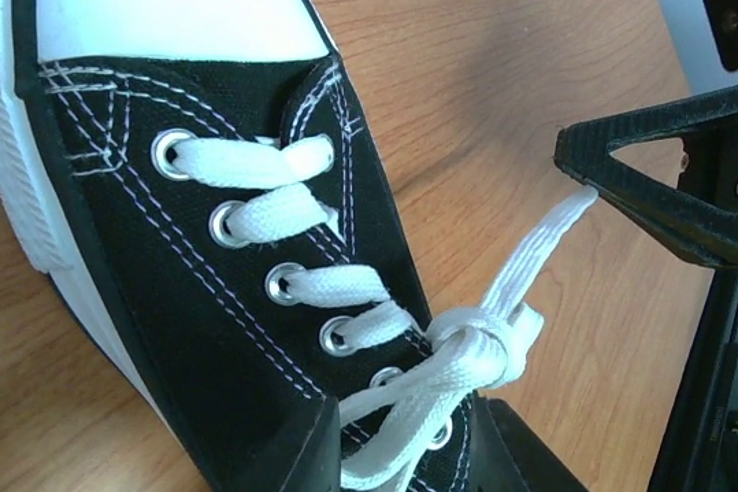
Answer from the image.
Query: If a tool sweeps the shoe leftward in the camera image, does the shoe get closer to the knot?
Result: no
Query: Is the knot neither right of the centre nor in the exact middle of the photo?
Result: no
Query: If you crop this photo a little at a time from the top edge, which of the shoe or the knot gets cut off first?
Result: the shoe
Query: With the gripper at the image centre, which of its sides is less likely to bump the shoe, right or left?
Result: right
